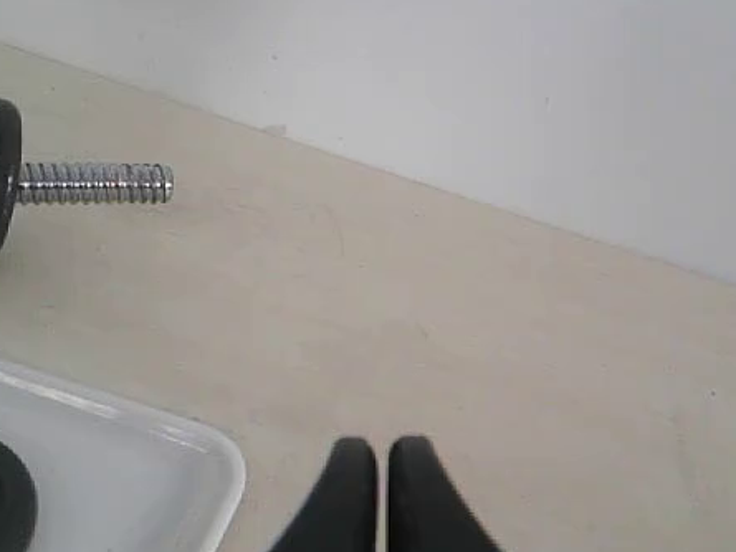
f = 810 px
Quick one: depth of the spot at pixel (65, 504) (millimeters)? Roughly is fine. About 337 mm.
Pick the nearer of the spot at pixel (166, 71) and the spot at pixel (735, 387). The spot at pixel (735, 387).
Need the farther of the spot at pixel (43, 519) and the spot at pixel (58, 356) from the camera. The spot at pixel (58, 356).
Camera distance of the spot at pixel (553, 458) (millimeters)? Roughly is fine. About 428 mm.
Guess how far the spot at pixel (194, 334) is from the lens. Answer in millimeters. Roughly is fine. About 449 mm.
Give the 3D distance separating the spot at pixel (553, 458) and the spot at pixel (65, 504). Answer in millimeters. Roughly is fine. About 238 mm.
